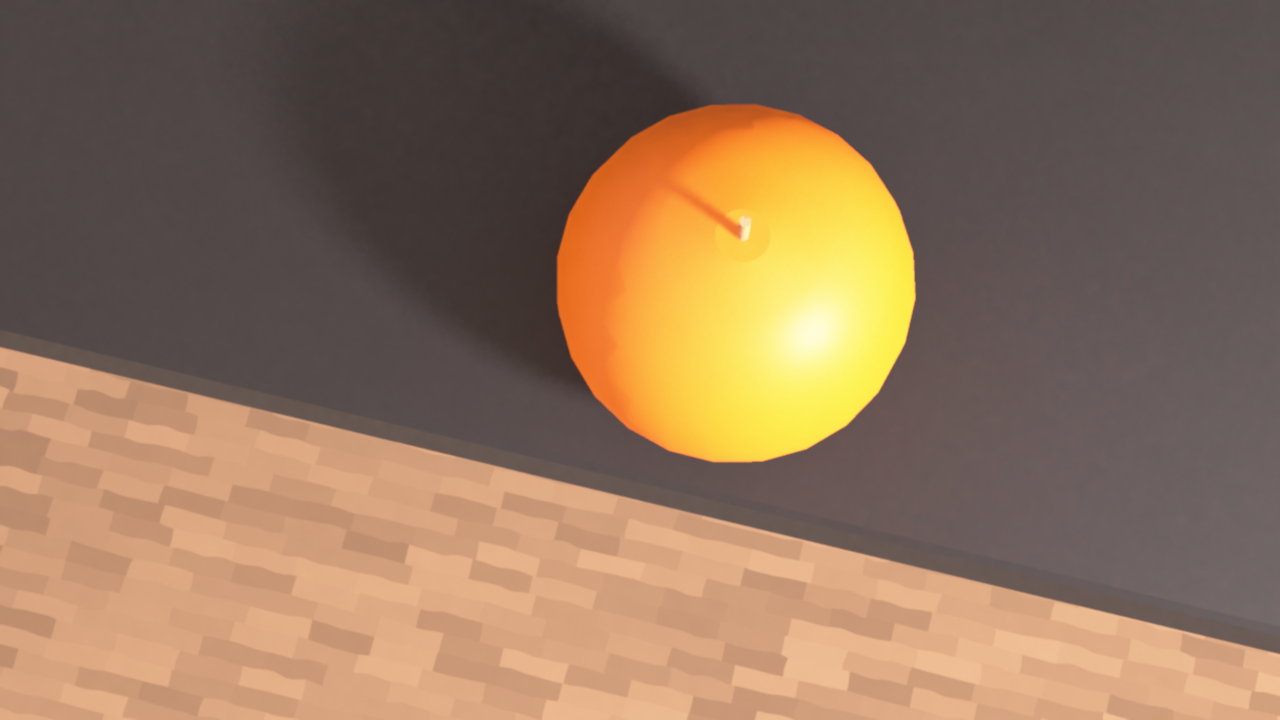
What's the distance to point <307, 274> from the camera position in inches? -> 21.0
Of the two, point <756, 698> and point <870, 329>, which one is farther back? -> point <756, 698>
What depth does the camera see point <657, 441> at in inches? -> 19.1
